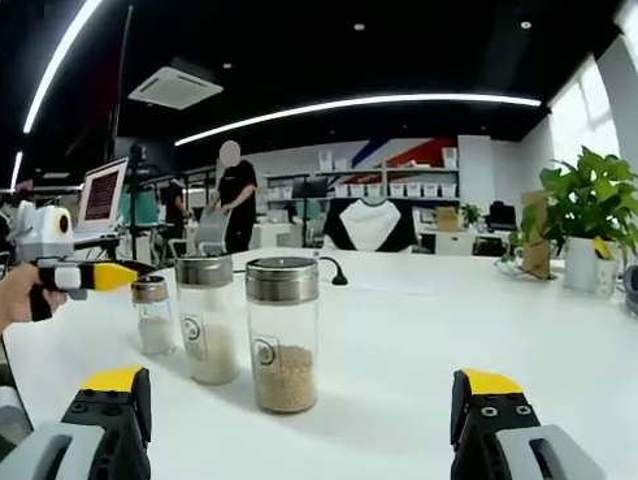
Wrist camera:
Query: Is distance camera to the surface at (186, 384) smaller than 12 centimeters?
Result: no
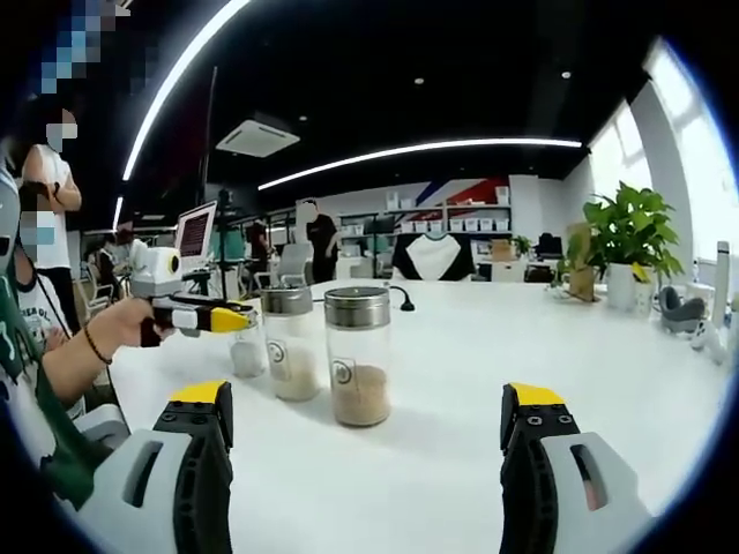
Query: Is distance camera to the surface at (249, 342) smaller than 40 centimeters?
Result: yes
